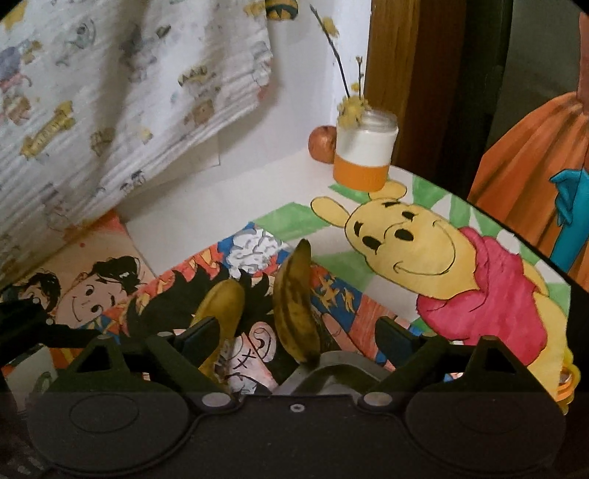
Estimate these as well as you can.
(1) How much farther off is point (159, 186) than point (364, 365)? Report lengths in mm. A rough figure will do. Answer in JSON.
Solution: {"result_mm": 142}
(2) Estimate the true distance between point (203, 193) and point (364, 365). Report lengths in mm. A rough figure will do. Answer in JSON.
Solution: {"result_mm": 296}
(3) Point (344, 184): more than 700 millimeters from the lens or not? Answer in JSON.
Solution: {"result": false}
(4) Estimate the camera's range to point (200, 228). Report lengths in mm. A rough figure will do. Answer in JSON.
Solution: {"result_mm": 306}
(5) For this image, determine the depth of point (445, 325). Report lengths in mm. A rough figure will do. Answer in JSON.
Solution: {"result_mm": 208}
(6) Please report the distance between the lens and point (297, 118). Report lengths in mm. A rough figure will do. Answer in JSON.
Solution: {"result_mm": 412}
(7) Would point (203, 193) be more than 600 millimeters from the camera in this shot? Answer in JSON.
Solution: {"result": false}
